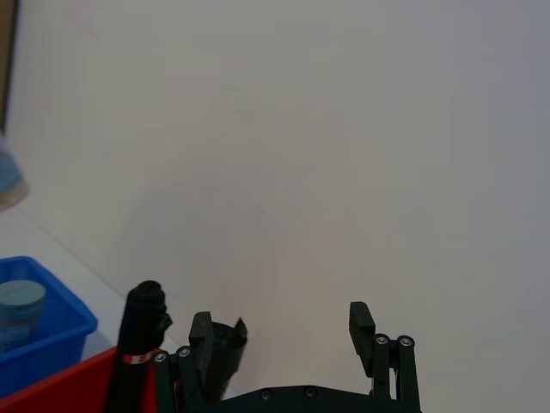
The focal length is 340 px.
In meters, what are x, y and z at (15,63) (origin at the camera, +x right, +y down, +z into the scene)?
(-0.517, -0.288, 0.674)

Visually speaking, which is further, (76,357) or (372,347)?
(76,357)

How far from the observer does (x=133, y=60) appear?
50.6cm

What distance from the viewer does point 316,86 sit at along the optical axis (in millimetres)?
366

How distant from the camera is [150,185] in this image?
507 millimetres

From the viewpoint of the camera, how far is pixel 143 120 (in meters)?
0.505

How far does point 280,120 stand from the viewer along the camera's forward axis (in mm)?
392

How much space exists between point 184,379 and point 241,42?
39.1cm

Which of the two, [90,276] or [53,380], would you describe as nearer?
[53,380]

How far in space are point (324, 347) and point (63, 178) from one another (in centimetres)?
54.5

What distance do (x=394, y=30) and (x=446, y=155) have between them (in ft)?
0.424

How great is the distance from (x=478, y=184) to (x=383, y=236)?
96mm

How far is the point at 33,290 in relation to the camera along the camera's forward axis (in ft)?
1.272

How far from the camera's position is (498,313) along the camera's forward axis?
294 mm

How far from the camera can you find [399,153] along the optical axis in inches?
12.87

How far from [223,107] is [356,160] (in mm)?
188

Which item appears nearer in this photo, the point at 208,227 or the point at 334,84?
the point at 334,84

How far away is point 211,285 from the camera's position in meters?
0.461

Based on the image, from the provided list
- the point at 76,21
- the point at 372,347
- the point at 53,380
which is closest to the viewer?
the point at 372,347

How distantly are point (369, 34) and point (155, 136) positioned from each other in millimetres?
319

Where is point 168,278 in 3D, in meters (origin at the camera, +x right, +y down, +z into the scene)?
(-0.157, 0.106, 0.503)

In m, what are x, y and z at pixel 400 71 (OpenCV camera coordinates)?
(0.122, -0.129, 0.320)

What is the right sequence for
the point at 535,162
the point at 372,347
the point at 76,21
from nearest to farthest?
the point at 372,347
the point at 535,162
the point at 76,21
